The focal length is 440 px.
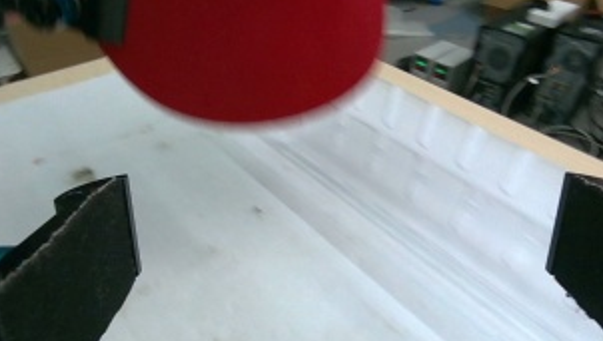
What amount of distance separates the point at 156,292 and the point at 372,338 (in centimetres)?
14.0

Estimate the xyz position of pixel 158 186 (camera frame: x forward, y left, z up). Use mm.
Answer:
(361, 120, -13)

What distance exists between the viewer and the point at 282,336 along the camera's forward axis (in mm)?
259

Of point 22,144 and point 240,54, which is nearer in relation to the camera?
point 240,54

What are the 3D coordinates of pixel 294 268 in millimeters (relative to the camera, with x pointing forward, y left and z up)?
(299, 5, -67)

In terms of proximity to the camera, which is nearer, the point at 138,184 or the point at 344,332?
the point at 344,332

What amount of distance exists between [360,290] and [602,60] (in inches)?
65.98

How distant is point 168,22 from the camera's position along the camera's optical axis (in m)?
0.187

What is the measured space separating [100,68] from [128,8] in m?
0.405

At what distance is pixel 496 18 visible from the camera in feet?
4.975

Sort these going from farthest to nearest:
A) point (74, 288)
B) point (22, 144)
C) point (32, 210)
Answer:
point (22, 144)
point (32, 210)
point (74, 288)

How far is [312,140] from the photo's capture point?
15.65 inches

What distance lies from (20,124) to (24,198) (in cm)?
12.4

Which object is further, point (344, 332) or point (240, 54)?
point (344, 332)

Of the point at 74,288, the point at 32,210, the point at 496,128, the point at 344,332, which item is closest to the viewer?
the point at 74,288

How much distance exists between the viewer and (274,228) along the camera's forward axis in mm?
327

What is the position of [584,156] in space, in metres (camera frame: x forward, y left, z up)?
(0.433, -0.281, 0.014)

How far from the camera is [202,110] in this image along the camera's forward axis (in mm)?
207

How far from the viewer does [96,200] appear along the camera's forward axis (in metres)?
0.077

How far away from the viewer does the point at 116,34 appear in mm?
183

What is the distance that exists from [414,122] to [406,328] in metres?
0.170

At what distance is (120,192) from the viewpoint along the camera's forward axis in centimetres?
8.6

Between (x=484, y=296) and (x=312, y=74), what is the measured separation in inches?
7.41
